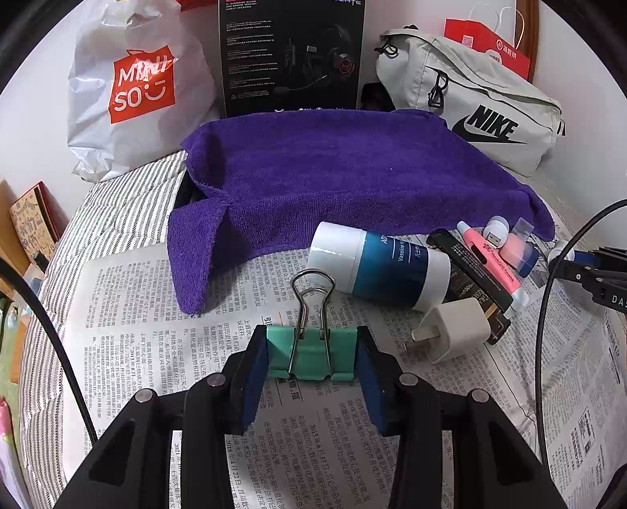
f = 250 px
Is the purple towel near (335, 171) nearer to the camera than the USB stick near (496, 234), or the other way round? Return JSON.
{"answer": "USB stick"}

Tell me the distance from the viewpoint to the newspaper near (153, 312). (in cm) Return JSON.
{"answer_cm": 12.6}

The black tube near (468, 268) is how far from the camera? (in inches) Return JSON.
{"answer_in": 5.7}

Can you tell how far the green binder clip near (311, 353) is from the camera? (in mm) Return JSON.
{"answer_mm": 108}

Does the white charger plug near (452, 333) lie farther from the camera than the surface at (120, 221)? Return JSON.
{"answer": false}

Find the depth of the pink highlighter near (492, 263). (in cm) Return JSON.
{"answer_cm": 15.0}

